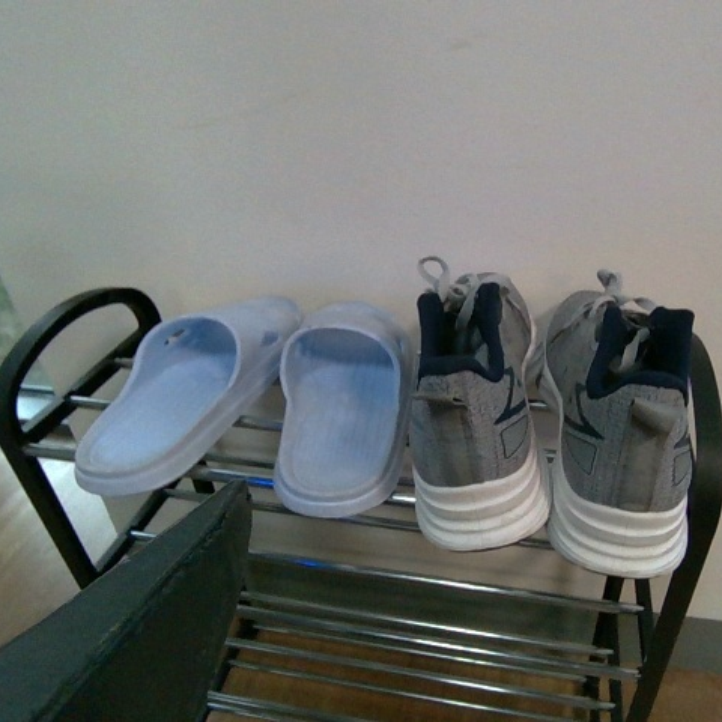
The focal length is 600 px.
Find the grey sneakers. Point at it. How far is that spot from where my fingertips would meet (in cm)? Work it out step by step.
Where the fingertips would meet: at (498, 502), depth ≈ 10.0 cm
Grey sneakers: at (474, 406), depth ≈ 30.9 cm
Ahead = object depth − fingertip depth = 30.9 − 10.0 = 20.9 cm
Right of the fingertips ≈ 0.4 cm
Down from the fingertips ≈ -0.3 cm
Straight-line distance = √(ahead² + right² + down²) = √(20.9² + 0.4² + (-0.3)²) = 20.9 cm
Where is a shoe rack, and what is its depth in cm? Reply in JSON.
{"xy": [60, 324], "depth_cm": 44.0}
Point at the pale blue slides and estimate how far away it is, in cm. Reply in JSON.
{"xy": [339, 399], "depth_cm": 44.7}
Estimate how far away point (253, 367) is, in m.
0.436
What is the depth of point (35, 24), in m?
0.451
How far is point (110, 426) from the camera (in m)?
0.399
